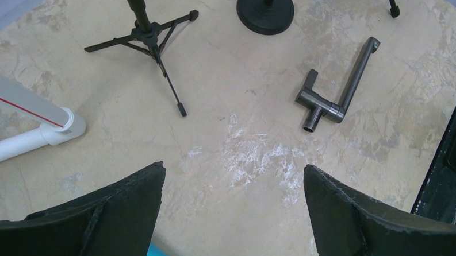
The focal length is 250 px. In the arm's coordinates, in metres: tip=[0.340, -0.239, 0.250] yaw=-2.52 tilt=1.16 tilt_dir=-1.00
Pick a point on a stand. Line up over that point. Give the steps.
Stand: pixel (264, 6)
Where the gripper would land: (222, 193)
Offset right in the image ~ 0.065 m
Offset up in the image ~ 0.333 m
Image right, in the arm's axes = (cos(yaw), sin(yaw)) = (cos(-2.52), sin(-2.52)) = (-0.813, -0.582)
Image up, in the arm's axes = (-sin(yaw), cos(yaw)) = (0.582, -0.813)
Move = offset right * image right + offset up * image up = 0.065 * (-0.813, -0.582) + 0.333 * (0.582, -0.813) = (0.141, -0.309) m
Target = tip + move = (0.340, -0.239) + (0.141, -0.309) = (0.481, -0.548) m
Length of the move = sqrt(0.141**2 + (-0.309)**2) = 0.340 m
Lined up already (within 0.02 m)? 0.340 >= 0.02, so no
